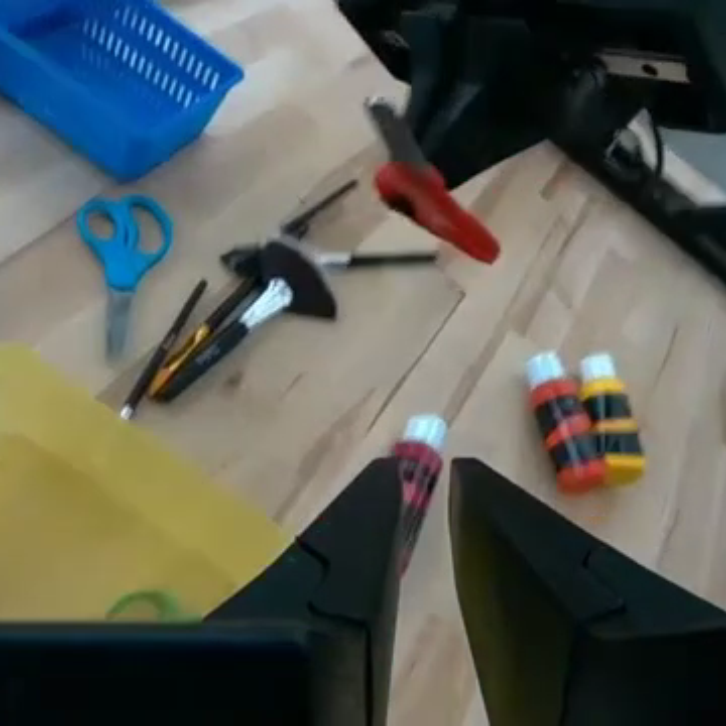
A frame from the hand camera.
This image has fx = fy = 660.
Would the red scissors seen at (410, 182) take up less of the picture if it were relocated to the blue-handled scissors seen at (128, 263)'s position?
A. yes B. no
A
Counting the red scissors seen at (410, 182) and the blue-handled scissors seen at (128, 263), how many lie further right in the image than the blue-handled scissors seen at (128, 263): one or none?
A. none B. one
B
If the blue-handled scissors seen at (128, 263) were removed, would the number of items to the left of the gripper, from the camera's view, go down?
A. no B. yes
B
If the robot was trying to centre the yellow tray seen at (3, 507), did its aim overshoot to the right?
A. yes B. no
A
Advising a photographer using on-camera flash on two matching objects: which risks being underexposed, the blue-handled scissors seen at (128, 263) or the red scissors seen at (410, 182)?
A. the blue-handled scissors B. the red scissors
A
